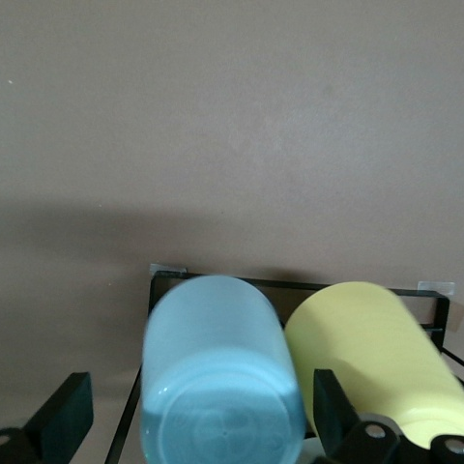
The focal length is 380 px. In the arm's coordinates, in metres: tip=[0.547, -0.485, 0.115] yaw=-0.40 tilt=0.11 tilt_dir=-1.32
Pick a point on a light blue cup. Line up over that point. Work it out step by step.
Light blue cup: at (221, 403)
Where the gripper would land: (204, 377)
Error right in the image: about 0.006 m
Error up in the image: about 0.003 m
Image right, in the arm's axes = (cos(yaw), sin(yaw)) = (cos(-0.40), sin(-0.40)) = (0.921, -0.389)
Image up, in the arm's axes = (-sin(yaw), cos(yaw)) = (0.389, 0.921)
Move = error right * image right + error up * image up = 0.006 * (0.921, -0.389) + 0.003 * (0.389, 0.921) = (0.007, 0.000) m
Goal = tip + move = (0.547, -0.485) + (0.007, 0.000) = (0.554, -0.485) m
Length of the move = sqrt(0.007^2 + 0.000^2) = 0.007 m
Lined up before moving (within 0.02 m)? 0.007 < 0.02, so yes
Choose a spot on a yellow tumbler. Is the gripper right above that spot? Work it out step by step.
Yellow tumbler: at (353, 329)
Where the gripper would land: (204, 377)
Error right in the image: about 0.073 m
Error up in the image: about 0.012 m
Image right, in the arm's axes = (cos(yaw), sin(yaw)) = (cos(-0.40), sin(-0.40)) = (0.921, -0.389)
Image up, in the arm's axes = (-sin(yaw), cos(yaw)) = (0.389, 0.921)
Move = error right * image right + error up * image up = 0.073 * (0.921, -0.389) + 0.012 * (0.389, 0.921) = (0.072, -0.017) m
Goal = tip + move = (0.547, -0.485) + (0.072, -0.017) = (0.619, -0.502) m
Length of the move = sqrt(0.072^2 + (-0.017)^2) = 0.074 m
Lined up (within 0.02 m)? 0.074 >= 0.02, so no
